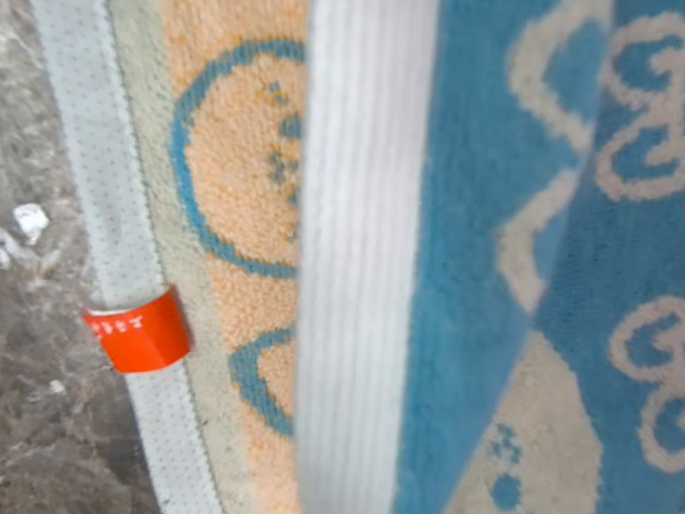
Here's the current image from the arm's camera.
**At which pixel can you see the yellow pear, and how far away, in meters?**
Yellow pear not found

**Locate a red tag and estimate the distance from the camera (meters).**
(138, 340), 0.13 meters

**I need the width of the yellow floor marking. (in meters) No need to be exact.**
Not in the image

